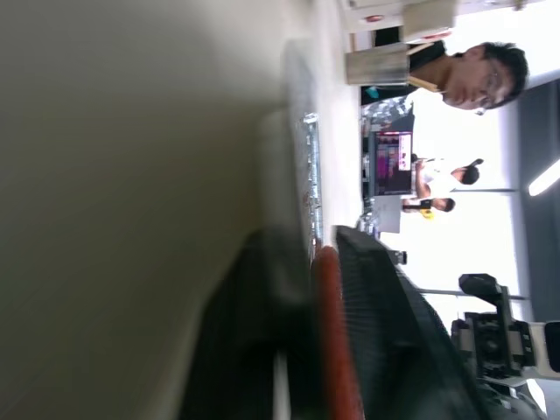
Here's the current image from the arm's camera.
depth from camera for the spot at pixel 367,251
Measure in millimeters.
Roughly 72 millimeters
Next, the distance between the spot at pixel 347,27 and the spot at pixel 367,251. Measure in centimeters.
Roughly 32.0 centimeters
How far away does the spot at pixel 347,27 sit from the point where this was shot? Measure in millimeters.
Roughly 329 millimeters
